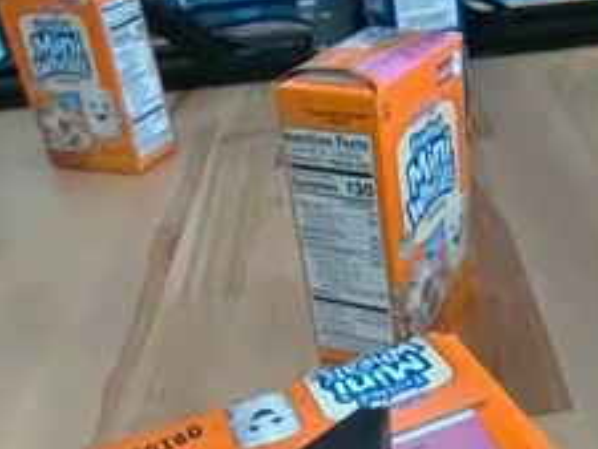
1. Depth order question: does pixel (x=338, y=197) come after pixel (x=229, y=277) going away from the camera?
No
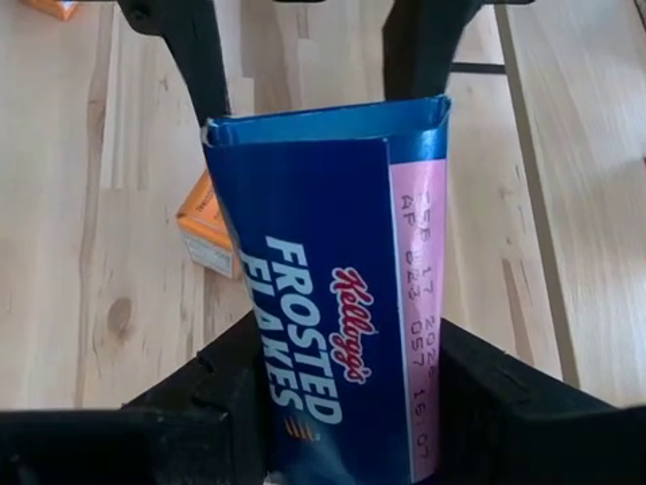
2. Depth order question: does pixel (x=413, y=53) come after pixel (x=80, y=57) going away from the camera?
No
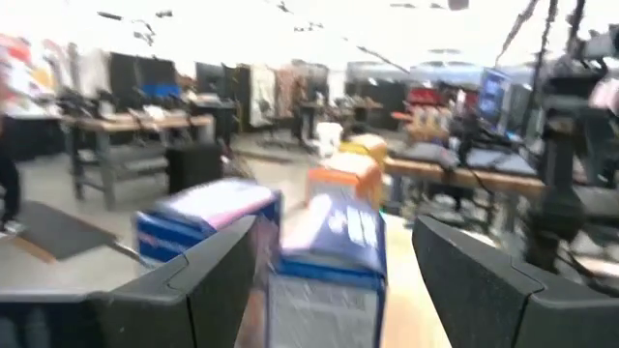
3. Depth order question: does pixel (x=177, y=133) come after pixel (x=195, y=301) going away from the camera?
Yes
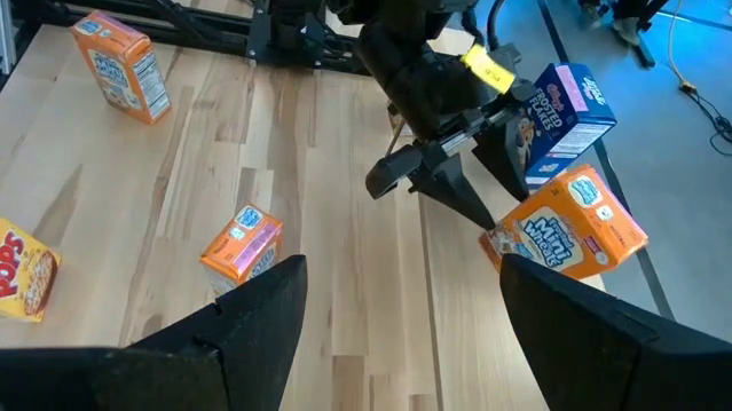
4. Depth order question: does pixel (x=409, y=374) come after pixel (x=340, y=143) going away from the camera?
No
